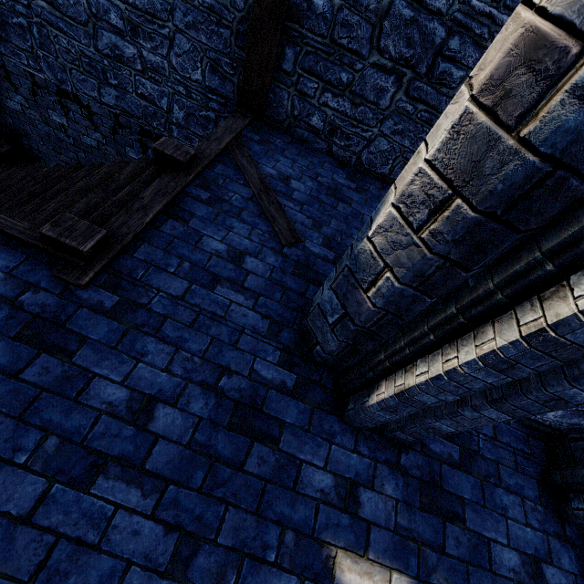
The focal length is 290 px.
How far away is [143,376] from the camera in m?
2.00

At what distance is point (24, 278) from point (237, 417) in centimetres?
183

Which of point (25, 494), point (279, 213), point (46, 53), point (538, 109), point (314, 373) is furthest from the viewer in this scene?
point (46, 53)

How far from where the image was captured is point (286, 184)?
3682 mm

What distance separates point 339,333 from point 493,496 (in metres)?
1.84

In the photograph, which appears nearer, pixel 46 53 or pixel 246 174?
pixel 246 174

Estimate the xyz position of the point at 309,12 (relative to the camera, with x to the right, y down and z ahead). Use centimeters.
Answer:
(20, -317, 330)

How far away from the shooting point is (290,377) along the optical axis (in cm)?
232

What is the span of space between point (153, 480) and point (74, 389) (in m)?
0.76

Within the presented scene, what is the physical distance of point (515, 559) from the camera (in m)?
2.10

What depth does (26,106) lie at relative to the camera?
5.41 m

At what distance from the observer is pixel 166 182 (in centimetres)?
296

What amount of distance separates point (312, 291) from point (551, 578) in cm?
277

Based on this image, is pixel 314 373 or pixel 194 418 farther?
pixel 314 373

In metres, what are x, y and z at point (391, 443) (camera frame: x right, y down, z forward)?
(0.78, 1.18, 2.29)

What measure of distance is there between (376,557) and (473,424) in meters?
1.06

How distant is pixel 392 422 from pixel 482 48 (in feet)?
12.8

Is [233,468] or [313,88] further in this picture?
[313,88]

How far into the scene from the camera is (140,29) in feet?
12.9

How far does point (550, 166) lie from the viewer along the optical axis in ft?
3.12

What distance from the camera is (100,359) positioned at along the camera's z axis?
1.98 m

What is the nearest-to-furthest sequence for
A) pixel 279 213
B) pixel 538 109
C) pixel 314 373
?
pixel 538 109, pixel 314 373, pixel 279 213

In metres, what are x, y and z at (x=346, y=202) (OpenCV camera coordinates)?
(0.72, -1.19, 3.88)
